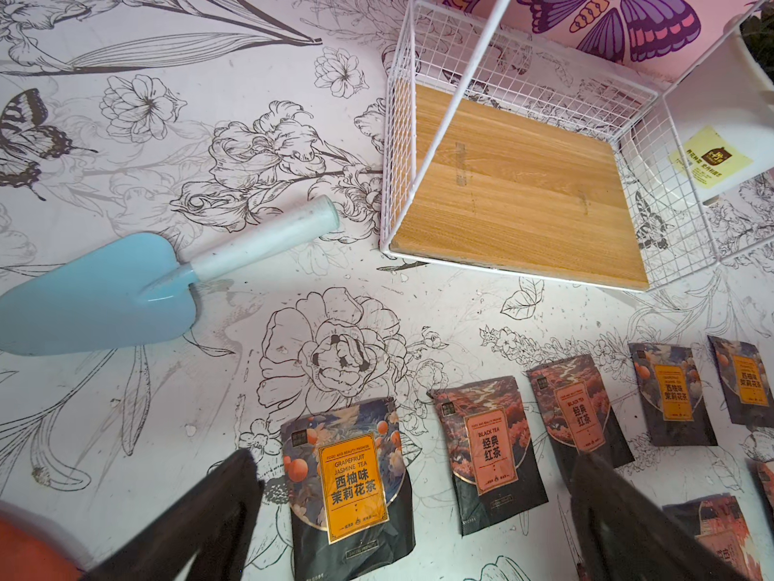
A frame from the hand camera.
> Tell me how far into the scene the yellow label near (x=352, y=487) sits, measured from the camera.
8.1 inches
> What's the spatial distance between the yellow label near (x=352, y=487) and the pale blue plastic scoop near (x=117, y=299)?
7.2 inches
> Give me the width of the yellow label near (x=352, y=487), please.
1.4 inches
